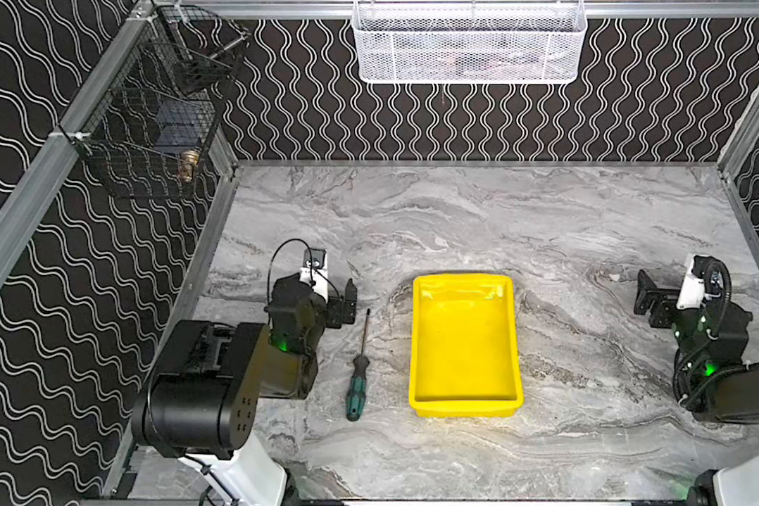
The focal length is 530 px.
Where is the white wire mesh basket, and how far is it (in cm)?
(472, 42), 62.0 cm
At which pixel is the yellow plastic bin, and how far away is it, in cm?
(466, 353), 92.7 cm
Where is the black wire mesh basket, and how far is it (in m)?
(158, 117), 0.925 m
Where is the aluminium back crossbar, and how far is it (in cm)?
(168, 8), 93.0 cm
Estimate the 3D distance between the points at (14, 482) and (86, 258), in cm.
30.3
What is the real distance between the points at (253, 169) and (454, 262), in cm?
53.7
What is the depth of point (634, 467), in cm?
82.0
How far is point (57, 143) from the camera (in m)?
0.710
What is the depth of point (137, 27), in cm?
88.3
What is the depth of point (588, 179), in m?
1.205
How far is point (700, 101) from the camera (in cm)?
113.4
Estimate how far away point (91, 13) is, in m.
0.814
